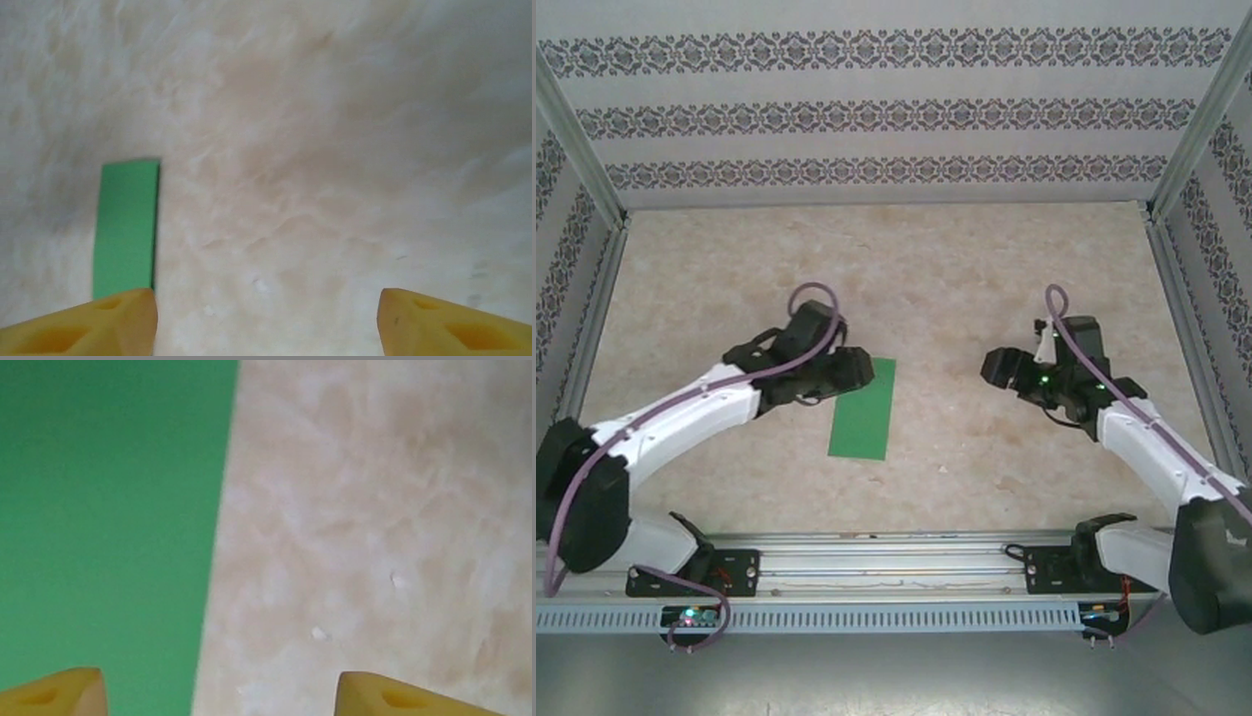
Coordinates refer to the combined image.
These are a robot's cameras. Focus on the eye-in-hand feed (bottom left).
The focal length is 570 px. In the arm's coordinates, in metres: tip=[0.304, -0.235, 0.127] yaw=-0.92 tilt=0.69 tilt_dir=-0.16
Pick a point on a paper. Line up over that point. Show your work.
Paper: pixel (75, 530)
Spot straight below the gripper: (47, 591)
Gap right in the picture: about 0.009 m
Gap up in the picture: about 0.021 m
Picture right, in the arm's axes = (cos(yaw), sin(yaw)) = (cos(-0.92), sin(-0.92)) = (0.606, -0.796)
Picture up, in the arm's axes = (-sin(yaw), cos(yaw)) = (0.796, 0.606)
Move = gap right * picture right + gap up * picture up = 0.009 * (0.606, -0.796) + 0.021 * (0.796, 0.606) = (0.022, 0.006) m
Goal = tip + move = (0.304, -0.235) + (0.022, 0.006) = (0.326, -0.229) m
Length of the move = sqrt(0.022^2 + 0.006^2) = 0.023 m
Lined up already (within 0.02 m)? 0.023 >= 0.02, so no
